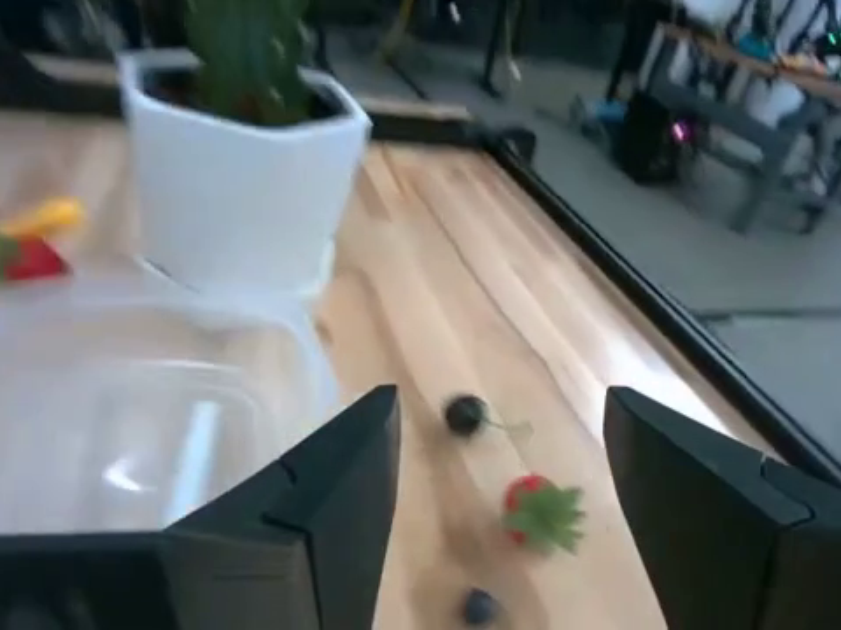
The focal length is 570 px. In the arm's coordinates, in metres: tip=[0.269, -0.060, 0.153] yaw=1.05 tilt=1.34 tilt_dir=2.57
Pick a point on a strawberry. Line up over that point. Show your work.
Strawberry: at (537, 513)
Spot straight below the gripper: below the picture
Error right in the picture: about 0.059 m
Error up in the picture: about 0.095 m
Picture right, in the arm's axes = (cos(yaw), sin(yaw)) = (cos(1.05), sin(1.05)) = (0.498, 0.867)
Picture up, in the arm's axes = (-sin(yaw), cos(yaw)) = (-0.867, 0.498)
Move = error right * picture right + error up * picture up = 0.059 * (0.498, 0.867) + 0.095 * (-0.867, 0.498) = (-0.053, 0.098) m
Goal = tip + move = (0.269, -0.060) + (-0.053, 0.098) = (0.216, 0.038) m
Distance to move = sqrt((-0.053)^2 + 0.098^2) = 0.111 m
Lined up before moving (within 0.02 m)? 0.111 >= 0.02, so no
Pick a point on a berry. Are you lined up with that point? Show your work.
Berry: at (463, 415)
Spot straight below the gripper: below the picture
Error right in the picture: about 0.023 m
Error up in the picture: about 0.159 m
Picture right, in the arm's axes = (cos(yaw), sin(yaw)) = (cos(1.05), sin(1.05)) = (0.498, 0.867)
Picture up, in the arm's axes = (-sin(yaw), cos(yaw)) = (-0.867, 0.498)
Move = error right * picture right + error up * picture up = 0.023 * (0.498, 0.867) + 0.159 * (-0.867, 0.498) = (-0.126, 0.099) m
Goal = tip + move = (0.269, -0.060) + (-0.126, 0.099) = (0.143, 0.039) m
Distance to move = sqrt((-0.126)^2 + 0.099^2) = 0.160 m
Lined up (within 0.02 m)? 0.160 >= 0.02, so no
